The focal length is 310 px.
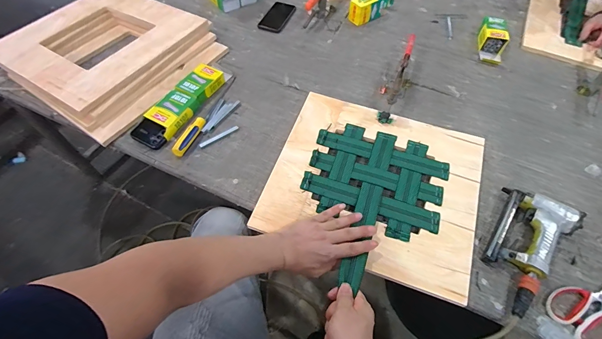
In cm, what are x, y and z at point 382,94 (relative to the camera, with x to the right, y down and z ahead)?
(22.0, -20.2, 84.5)

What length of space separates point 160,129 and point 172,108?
65 millimetres

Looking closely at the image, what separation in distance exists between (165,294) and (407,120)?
0.65 metres

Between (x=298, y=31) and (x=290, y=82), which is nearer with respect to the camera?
(x=290, y=82)

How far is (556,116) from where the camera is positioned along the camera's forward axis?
0.81 m

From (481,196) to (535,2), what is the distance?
88.8cm

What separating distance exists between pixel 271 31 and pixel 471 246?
33.02 inches

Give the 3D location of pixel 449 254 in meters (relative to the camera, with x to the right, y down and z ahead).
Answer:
(0.278, 0.160, 0.585)

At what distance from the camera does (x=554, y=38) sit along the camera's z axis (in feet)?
3.21

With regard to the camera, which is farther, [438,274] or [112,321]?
[438,274]

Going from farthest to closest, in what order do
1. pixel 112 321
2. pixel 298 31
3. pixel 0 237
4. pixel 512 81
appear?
1. pixel 0 237
2. pixel 298 31
3. pixel 512 81
4. pixel 112 321

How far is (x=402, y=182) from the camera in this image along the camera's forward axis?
2.209 feet

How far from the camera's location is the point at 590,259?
0.60 m

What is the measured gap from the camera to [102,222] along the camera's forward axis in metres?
1.21

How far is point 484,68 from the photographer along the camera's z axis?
925 mm

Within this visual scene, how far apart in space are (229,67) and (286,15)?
1.007 feet

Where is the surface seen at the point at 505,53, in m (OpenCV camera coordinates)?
(0.625, -0.354, 0.958)

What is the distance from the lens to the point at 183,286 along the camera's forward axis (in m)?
0.38

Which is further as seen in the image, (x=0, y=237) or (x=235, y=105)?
(x=0, y=237)

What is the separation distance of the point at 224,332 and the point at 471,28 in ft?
3.68

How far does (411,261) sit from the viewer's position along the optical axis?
0.58 meters

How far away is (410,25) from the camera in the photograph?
1.02m

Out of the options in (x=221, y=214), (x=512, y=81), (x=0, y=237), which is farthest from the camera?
(x=0, y=237)
